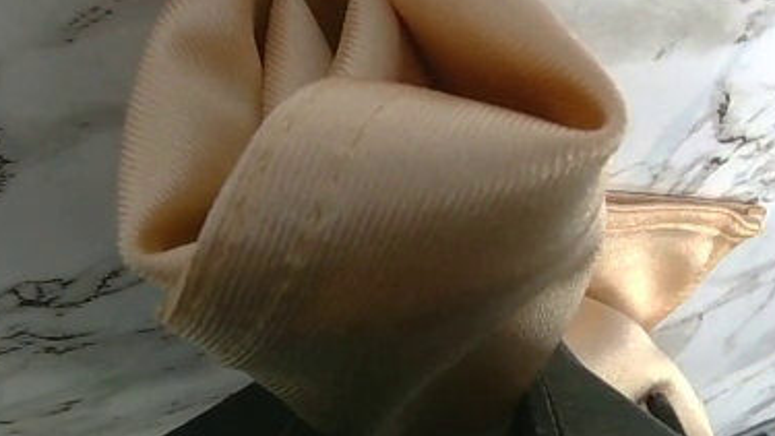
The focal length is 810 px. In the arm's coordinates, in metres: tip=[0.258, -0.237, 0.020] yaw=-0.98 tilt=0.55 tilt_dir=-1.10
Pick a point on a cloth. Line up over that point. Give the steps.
Cloth: pixel (370, 131)
Spot straight below the gripper: (418, 284)
Error right in the image ~ -0.014 m
Error up in the image ~ 0.077 m
Image right, in the arm's axes = (cos(yaw), sin(yaw)) = (cos(-0.98), sin(-0.98)) = (0.557, -0.830)
Image up, in the arm's axes = (-sin(yaw), cos(yaw)) = (0.830, 0.557)
Move = error right * image right + error up * image up = -0.014 * (0.557, -0.830) + 0.077 * (0.830, 0.557) = (0.056, 0.055) m
New position = tip + move = (0.258, -0.237) + (0.056, 0.055) = (0.314, -0.182) m
Length of the move = sqrt(0.056**2 + 0.055**2) = 0.078 m
Already lined up (within 0.02 m)? 0.078 >= 0.02, so no
